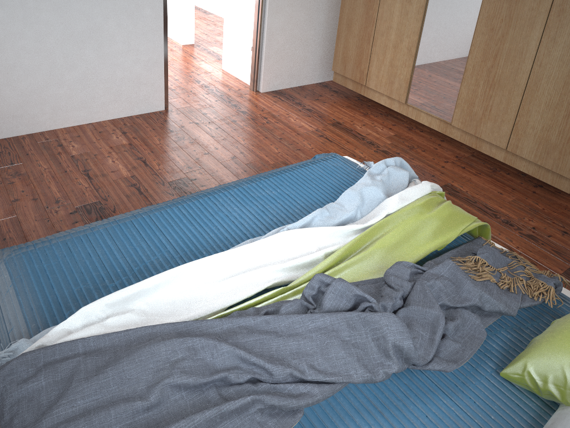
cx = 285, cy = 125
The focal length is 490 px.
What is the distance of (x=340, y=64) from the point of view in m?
4.38

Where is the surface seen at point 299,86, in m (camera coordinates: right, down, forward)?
(0.14, -0.38, 4.68)

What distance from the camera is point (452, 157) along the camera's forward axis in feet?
11.8

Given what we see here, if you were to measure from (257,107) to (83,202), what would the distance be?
1785 mm

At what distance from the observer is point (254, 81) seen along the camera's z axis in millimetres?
4430

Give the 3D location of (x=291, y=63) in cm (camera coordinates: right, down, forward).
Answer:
(6, -58, 452)

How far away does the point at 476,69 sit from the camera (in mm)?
3320

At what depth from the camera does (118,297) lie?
60.7 inches

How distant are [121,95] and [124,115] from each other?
17cm

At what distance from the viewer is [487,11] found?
10.4 feet

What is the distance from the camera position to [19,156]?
10.0ft

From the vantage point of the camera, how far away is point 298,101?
4.33 m

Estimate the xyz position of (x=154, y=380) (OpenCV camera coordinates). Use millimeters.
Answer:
(-341, 665, 1268)

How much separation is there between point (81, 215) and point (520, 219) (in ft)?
8.26

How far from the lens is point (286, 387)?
50.8 inches

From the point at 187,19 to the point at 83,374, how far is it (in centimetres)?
467

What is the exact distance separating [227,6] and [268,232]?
304cm

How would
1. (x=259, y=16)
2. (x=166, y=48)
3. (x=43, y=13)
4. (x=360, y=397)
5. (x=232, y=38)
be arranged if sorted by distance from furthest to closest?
(x=232, y=38) → (x=259, y=16) → (x=166, y=48) → (x=43, y=13) → (x=360, y=397)

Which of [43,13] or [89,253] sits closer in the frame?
[89,253]

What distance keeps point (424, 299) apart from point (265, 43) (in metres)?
3.01

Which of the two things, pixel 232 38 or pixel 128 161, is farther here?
pixel 232 38

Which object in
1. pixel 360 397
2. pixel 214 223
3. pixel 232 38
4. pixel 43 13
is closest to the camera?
pixel 360 397

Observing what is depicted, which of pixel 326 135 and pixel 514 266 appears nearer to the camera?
pixel 514 266
